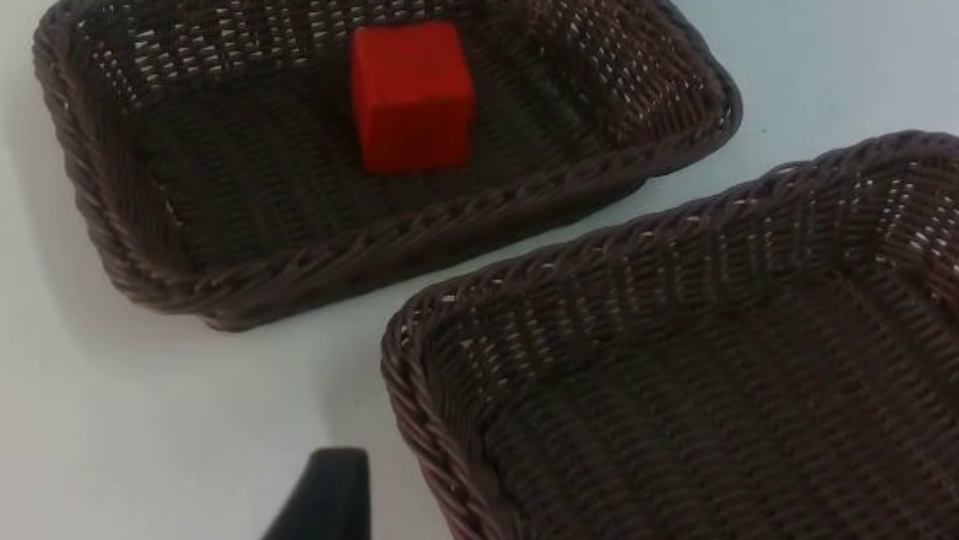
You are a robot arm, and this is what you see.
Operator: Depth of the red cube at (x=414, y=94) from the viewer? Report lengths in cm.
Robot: 48.4 cm
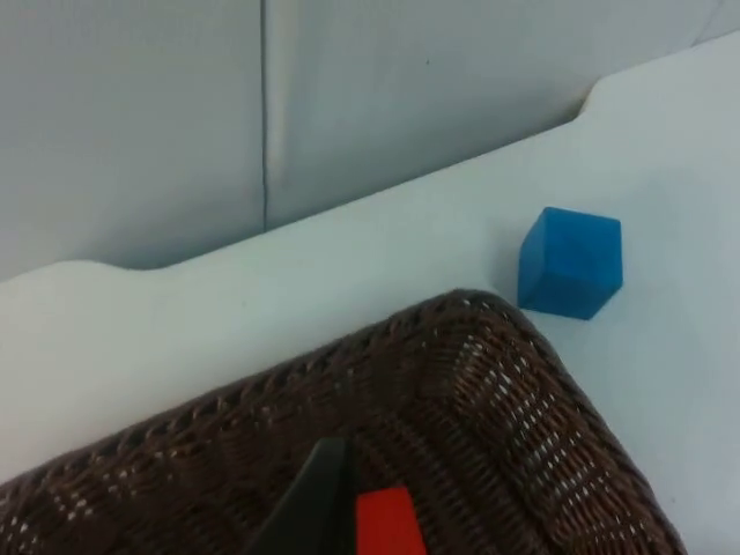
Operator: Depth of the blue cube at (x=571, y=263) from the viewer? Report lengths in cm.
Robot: 42.2 cm
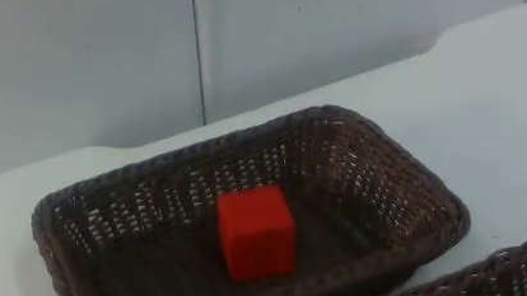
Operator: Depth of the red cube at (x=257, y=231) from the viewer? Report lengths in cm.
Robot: 56.6 cm
